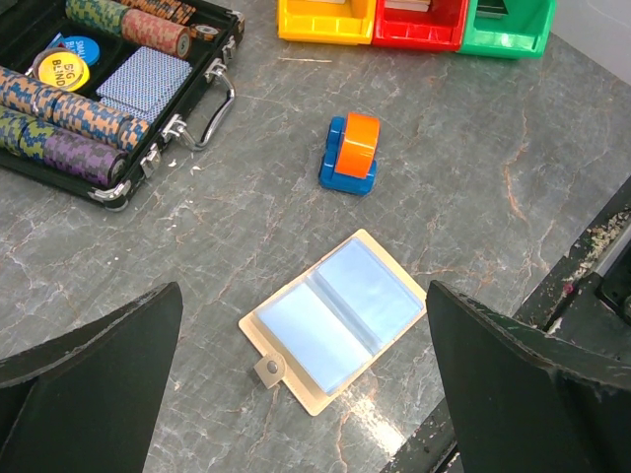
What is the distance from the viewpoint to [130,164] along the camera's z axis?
397 millimetres

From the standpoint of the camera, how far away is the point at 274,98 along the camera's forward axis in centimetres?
51.4

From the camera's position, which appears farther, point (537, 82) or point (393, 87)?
point (537, 82)

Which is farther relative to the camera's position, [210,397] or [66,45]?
[66,45]

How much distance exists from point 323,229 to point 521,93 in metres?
0.362

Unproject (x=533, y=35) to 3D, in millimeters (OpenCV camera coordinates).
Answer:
(292, -269, 572)

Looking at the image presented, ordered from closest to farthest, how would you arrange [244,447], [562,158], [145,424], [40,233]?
[145,424] < [244,447] < [40,233] < [562,158]

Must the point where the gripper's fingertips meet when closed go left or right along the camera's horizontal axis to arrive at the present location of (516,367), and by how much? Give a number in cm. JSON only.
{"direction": "right", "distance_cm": 4.5}

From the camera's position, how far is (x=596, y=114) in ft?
1.926

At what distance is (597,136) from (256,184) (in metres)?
0.458

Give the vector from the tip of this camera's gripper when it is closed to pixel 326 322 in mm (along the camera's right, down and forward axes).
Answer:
(14, 57, 229)

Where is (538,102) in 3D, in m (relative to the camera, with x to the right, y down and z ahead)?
(0.303, -0.181, 0.581)

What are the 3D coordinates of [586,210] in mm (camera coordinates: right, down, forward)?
(318, -31, 503)

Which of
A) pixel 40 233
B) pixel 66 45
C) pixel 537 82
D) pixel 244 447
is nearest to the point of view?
pixel 244 447

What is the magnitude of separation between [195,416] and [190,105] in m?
0.315

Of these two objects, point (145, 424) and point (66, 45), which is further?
point (66, 45)

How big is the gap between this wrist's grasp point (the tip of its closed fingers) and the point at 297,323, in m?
0.230

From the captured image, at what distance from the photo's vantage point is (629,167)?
549 mm

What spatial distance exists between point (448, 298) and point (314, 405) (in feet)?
0.853

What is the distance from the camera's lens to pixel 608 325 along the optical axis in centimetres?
43.2

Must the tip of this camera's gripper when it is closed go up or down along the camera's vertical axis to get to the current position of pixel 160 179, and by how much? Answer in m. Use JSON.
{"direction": "up", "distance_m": 0.077}

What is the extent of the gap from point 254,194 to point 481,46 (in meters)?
0.371

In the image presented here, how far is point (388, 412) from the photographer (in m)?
0.363

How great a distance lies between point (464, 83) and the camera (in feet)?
1.894

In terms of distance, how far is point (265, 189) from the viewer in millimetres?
450

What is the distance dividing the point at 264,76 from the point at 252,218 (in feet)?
0.669

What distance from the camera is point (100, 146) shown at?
0.392m
